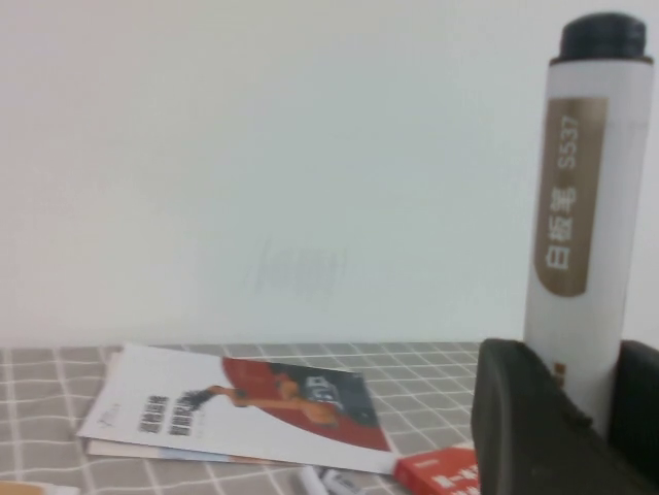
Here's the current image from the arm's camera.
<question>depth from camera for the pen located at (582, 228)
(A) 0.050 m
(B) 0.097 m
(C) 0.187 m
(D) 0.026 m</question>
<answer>(B) 0.097 m</answer>
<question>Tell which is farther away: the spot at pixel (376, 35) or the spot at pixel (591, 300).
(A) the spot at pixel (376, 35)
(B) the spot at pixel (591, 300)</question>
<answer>(A) the spot at pixel (376, 35)</answer>
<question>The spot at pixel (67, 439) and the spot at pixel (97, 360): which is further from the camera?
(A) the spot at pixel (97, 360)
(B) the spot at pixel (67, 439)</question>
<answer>(A) the spot at pixel (97, 360)</answer>
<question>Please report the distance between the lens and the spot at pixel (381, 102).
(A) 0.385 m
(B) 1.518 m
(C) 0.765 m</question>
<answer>(C) 0.765 m</answer>
